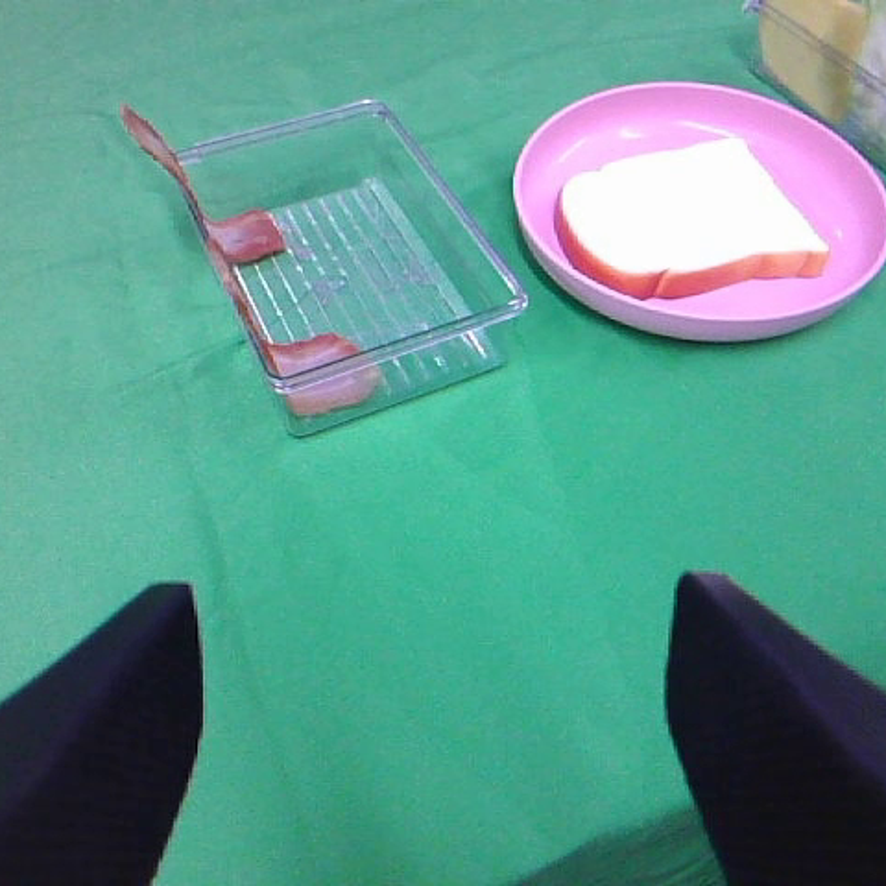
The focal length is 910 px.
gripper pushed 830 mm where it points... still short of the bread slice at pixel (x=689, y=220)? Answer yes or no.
No

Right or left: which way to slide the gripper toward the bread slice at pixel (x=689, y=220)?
right

